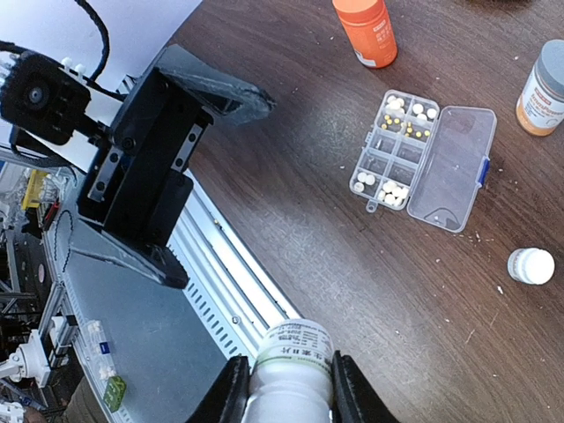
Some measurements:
Is the surface at x=461, y=110 more distant from the camera than 0.6 m? Answer: No
Could you check which is nearer to the camera, the surface at x=42, y=233 or the surface at x=283, y=270? Answer: surface at x=283, y=270
The surface at x=367, y=293 — depth in m? Digits only. Answer: 0.308
i need the depth for the surface at x=413, y=405
[m] Digits only. Answer: 0.261
Looking at this photo, what's the depth of the surface at x=299, y=333 in m? Digits only. Answer: 0.097
Depth of the surface at x=144, y=90 from the viewer in m? Digits only. Answer: 0.154
